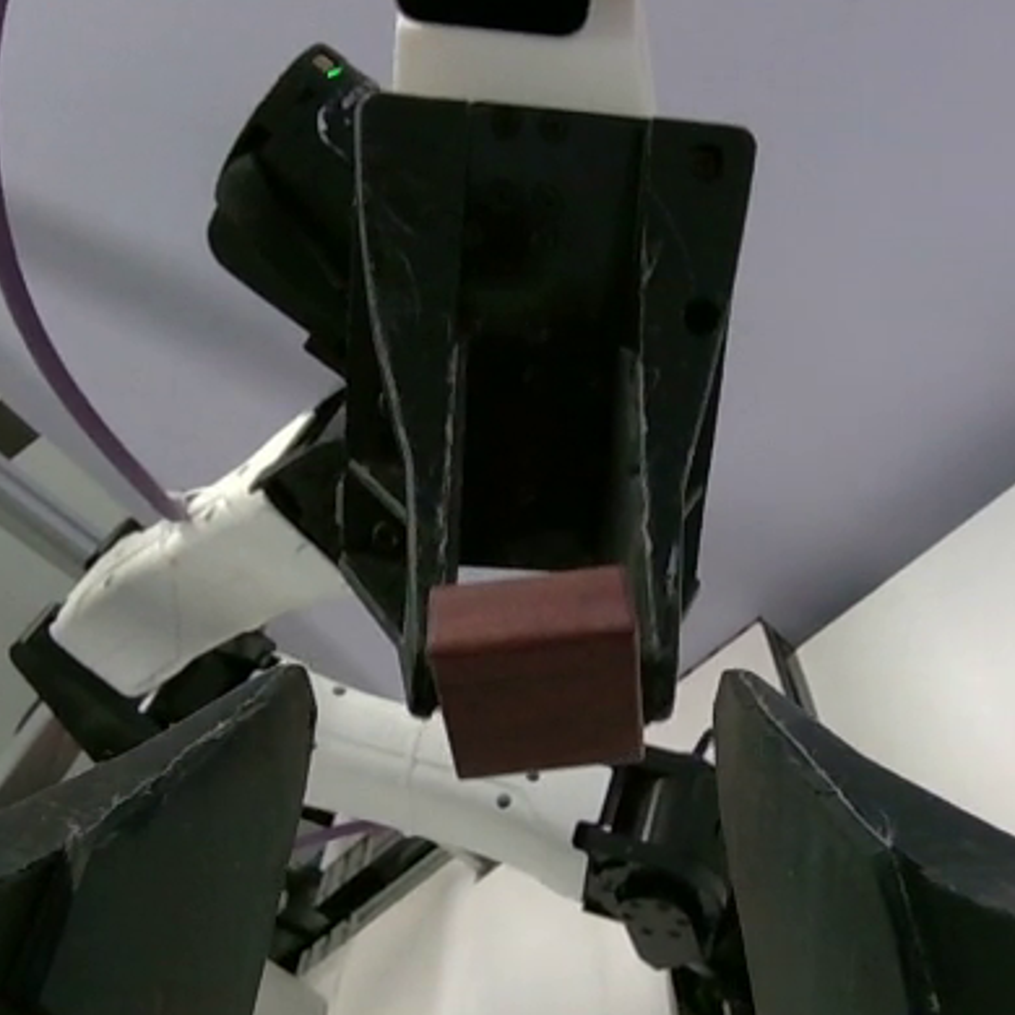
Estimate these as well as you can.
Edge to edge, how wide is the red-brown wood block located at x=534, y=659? approx. 0.030 m
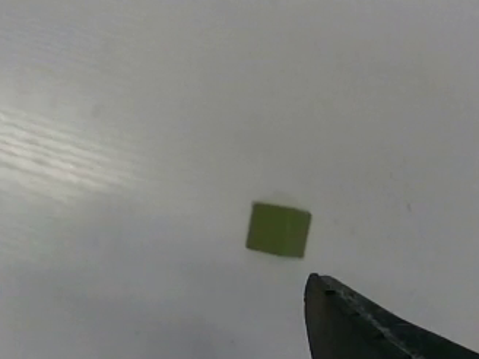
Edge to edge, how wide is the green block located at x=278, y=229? approx. 0.037 m
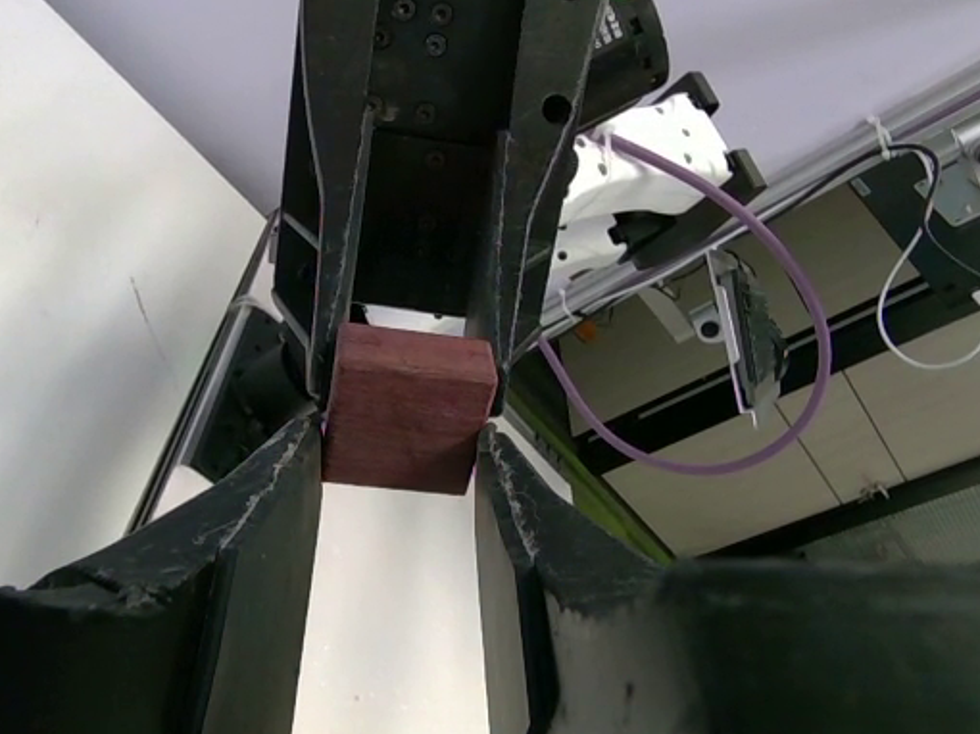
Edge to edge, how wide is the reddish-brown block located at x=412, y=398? approx. 0.029 m
